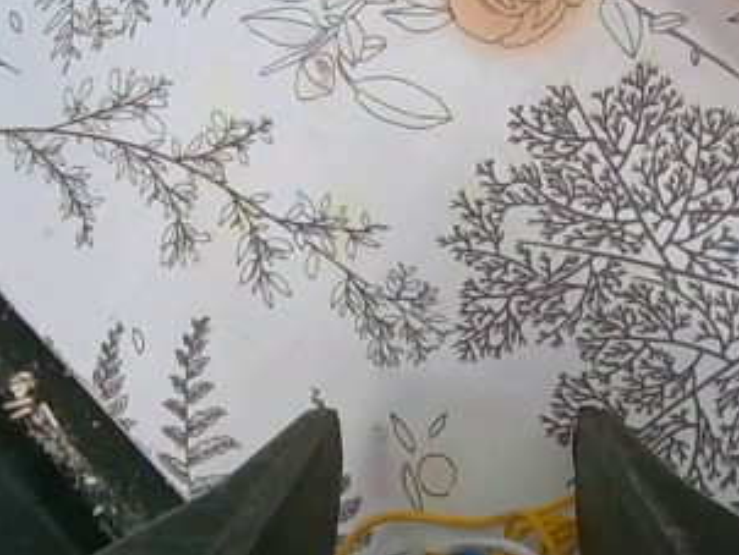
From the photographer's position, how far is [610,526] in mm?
110

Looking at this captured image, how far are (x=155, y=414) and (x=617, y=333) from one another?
0.091m

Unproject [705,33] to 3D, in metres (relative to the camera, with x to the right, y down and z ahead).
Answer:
(0.056, -0.041, 0.157)

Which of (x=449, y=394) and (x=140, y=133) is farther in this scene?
(x=140, y=133)

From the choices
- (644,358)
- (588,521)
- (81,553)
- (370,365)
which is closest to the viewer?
(588,521)

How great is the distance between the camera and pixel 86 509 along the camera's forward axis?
0.204m

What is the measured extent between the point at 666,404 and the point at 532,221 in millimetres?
39

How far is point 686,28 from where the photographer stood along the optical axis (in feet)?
0.519

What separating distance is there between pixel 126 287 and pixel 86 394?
2.7 cm

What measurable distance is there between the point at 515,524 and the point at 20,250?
12.0 centimetres

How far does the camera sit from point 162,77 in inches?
7.96

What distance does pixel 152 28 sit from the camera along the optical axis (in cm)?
20.5

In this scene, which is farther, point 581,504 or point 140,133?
point 140,133

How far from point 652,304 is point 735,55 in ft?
0.142

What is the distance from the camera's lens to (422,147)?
0.576 ft

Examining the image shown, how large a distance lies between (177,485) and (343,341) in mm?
44

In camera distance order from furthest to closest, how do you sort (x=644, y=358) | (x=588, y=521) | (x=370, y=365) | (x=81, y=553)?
(x=81, y=553) → (x=370, y=365) → (x=644, y=358) → (x=588, y=521)

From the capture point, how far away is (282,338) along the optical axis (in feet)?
0.597

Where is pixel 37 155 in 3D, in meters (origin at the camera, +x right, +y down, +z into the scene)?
(-0.070, -0.026, 0.213)

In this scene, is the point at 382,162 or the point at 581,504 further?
the point at 382,162

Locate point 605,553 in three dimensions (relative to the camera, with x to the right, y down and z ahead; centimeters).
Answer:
(2.9, 3.4, 11.5)

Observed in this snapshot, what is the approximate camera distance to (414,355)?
0.171 metres

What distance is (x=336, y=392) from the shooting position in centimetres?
17.6
